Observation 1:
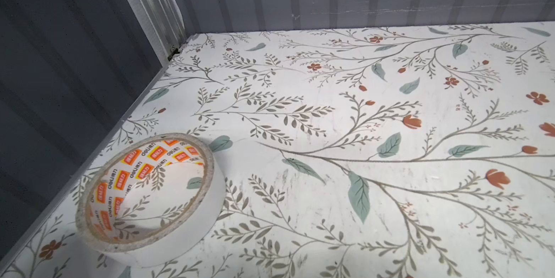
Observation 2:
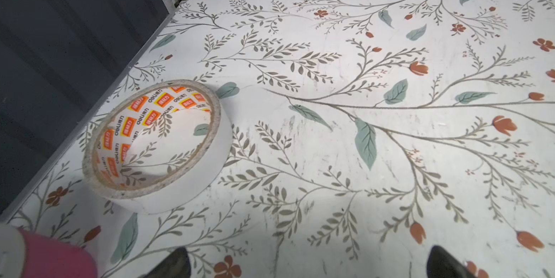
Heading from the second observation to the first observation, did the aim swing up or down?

up

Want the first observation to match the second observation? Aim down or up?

down

